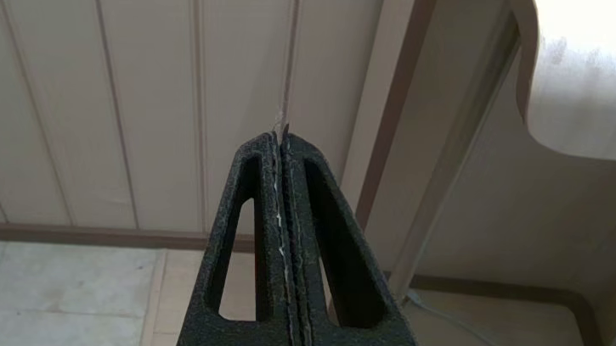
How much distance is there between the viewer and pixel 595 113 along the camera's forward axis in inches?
12.15

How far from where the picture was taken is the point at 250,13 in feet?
2.18

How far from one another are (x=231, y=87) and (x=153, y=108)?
0.12m

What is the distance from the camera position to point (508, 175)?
85.5cm

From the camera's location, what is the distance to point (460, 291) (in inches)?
42.29

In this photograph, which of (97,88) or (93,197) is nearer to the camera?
(97,88)

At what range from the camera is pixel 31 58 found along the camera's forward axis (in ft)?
2.30

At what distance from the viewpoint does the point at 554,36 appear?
0.969 feet

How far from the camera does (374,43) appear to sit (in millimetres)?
698

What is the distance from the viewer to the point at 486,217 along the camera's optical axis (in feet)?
3.06

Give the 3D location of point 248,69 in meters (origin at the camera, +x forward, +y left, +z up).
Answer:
(0.722, 0.080, 0.136)

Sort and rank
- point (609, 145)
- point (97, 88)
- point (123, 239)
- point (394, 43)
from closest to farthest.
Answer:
point (609, 145) → point (394, 43) → point (97, 88) → point (123, 239)

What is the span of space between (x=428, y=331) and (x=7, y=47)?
0.83 m

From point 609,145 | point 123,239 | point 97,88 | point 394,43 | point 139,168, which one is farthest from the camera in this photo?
point 123,239

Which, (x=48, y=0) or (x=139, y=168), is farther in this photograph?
(x=139, y=168)

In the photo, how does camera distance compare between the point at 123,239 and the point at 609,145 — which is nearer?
the point at 609,145

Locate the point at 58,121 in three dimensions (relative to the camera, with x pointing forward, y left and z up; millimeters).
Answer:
(788, 377, 77)

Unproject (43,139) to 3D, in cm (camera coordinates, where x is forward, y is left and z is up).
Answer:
(81.5, 41.4, 5.2)

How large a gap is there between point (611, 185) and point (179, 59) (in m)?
0.64

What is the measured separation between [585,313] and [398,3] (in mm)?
771

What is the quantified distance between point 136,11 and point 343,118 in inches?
12.37

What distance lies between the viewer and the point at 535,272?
1.05 meters

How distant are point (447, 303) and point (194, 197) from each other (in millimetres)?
505
